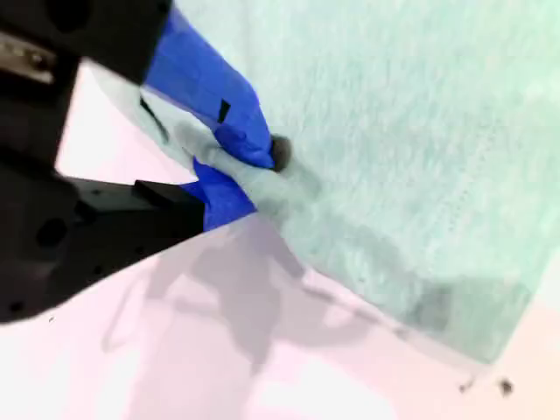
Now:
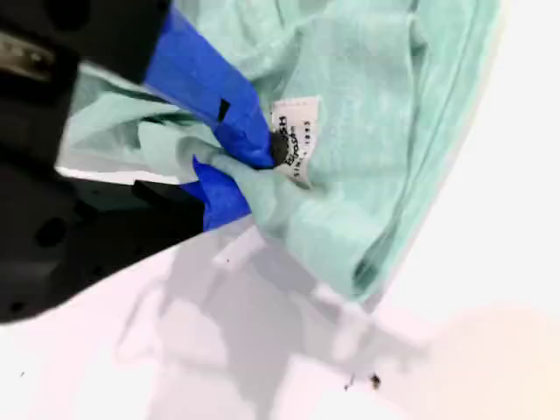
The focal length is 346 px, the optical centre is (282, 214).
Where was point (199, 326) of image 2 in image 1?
[299, 312]
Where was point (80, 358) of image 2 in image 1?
[138, 314]
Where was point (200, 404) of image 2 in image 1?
[292, 403]
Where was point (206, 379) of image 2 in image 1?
[302, 375]
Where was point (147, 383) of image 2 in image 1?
[221, 362]
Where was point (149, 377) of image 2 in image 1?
[224, 356]
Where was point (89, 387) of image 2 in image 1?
[148, 349]
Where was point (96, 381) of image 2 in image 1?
[157, 344]
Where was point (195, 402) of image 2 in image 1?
[285, 398]
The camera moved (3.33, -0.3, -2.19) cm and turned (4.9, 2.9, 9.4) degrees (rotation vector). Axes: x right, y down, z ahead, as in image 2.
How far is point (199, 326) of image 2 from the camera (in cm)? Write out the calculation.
In image 1: (299, 312)
Lens distortion: small
With the camera's turn undone = (299, 312) rotated by (-4.9, -2.9, -9.4) degrees = (300, 342)
Disparity in x = 300 - 199 = 101 px
Pixels from centre = 300 - 282 = 18 px
Depth = (focal length * move right - pixels from centre * move ahead) / disparity = (346 * 3.33 - 18 * (-2.19)) / 101 = (1152.18 - (-39.42)) / 101 = 1191.6 / 101 = 11.8 cm
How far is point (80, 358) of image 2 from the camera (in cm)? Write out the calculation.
In image 1: (138, 314)
Lens distortion: small
With the camera's turn undone = (138, 314) rotated by (-4.9, -2.9, -9.4) degrees = (134, 375)
Disparity in x = 134 - 80 = 54 px
Pixels from centre = 134 - 282 = -148 px
Depth = (focal length * move right - pixels from centre * move ahead) / disparity = (346 * 3.33 - (-148) * (-2.19)) / 54 = (1152.18 - 324.12) / 54 = 828.06 / 54 = 15.3 cm
